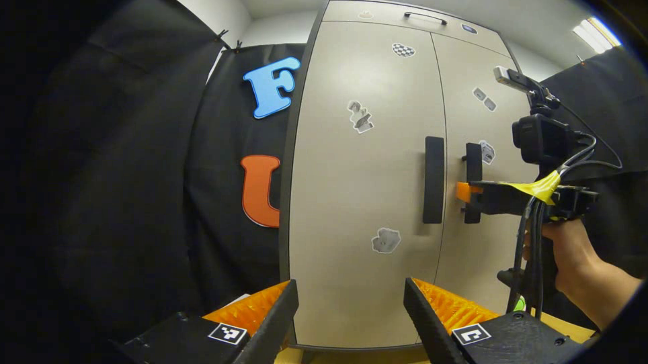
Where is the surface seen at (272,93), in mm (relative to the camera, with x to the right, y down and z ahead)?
(-227, -416, 815)

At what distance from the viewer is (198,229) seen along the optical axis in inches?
28.66

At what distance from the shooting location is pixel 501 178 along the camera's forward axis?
29.1 centimetres

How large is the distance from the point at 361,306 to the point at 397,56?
0.526 m

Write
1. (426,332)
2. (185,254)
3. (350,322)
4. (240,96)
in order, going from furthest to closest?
(240,96) → (185,254) → (350,322) → (426,332)

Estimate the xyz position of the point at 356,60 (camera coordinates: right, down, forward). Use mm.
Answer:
(49, -254, 334)

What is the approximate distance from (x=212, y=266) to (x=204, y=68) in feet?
3.019

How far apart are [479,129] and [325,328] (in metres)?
0.506

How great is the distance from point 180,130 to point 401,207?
2.558 ft

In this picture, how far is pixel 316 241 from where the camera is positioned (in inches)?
12.57

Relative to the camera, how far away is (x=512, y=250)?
27.7cm

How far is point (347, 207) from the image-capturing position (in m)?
0.320

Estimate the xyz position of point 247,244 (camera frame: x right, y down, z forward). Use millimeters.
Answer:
(-295, 259, 746)

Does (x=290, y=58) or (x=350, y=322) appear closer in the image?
(x=350, y=322)

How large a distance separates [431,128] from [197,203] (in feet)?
2.636

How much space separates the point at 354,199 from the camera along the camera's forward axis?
1.049ft

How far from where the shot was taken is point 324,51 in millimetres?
339

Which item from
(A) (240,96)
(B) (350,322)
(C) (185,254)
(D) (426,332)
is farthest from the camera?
(A) (240,96)

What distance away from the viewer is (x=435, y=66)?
1.054 feet

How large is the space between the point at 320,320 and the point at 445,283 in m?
0.239

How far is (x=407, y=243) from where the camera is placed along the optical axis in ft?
1.011

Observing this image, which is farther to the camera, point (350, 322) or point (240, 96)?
point (240, 96)

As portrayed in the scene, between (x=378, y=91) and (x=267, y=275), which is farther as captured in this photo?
(x=267, y=275)
